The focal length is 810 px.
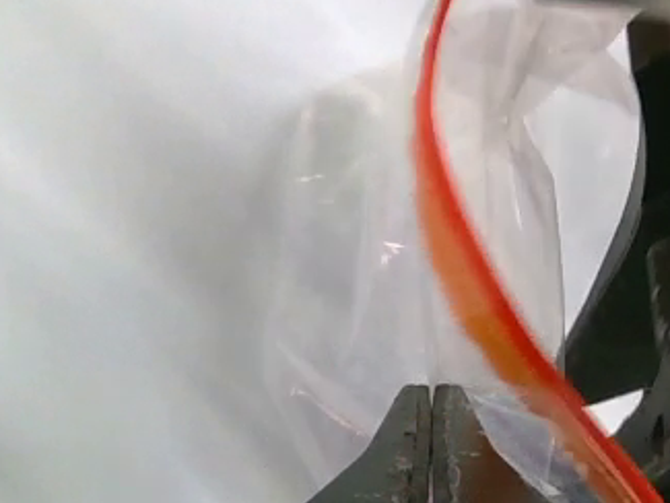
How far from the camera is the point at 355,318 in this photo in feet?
0.983

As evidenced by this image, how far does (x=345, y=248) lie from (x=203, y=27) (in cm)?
10.0

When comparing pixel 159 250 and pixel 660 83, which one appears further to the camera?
pixel 159 250

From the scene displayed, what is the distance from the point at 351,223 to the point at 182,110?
0.243ft

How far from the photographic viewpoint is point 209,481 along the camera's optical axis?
0.867ft

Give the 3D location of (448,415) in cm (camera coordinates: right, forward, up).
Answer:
(1.8, 12.7, -2.6)

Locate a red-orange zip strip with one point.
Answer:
(464,264)

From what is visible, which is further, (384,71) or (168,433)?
(384,71)

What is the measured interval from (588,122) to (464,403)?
29.1 cm

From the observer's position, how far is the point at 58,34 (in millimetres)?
300

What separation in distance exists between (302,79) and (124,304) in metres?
0.117

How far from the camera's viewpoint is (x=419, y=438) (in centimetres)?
11.5

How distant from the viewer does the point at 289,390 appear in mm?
285

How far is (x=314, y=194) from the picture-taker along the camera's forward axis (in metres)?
0.317

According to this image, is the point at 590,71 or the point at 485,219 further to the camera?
the point at 590,71

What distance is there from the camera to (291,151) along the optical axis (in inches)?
12.58

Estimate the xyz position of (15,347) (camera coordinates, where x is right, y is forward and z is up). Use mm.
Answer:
(-96, 259, -29)

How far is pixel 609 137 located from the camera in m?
0.394
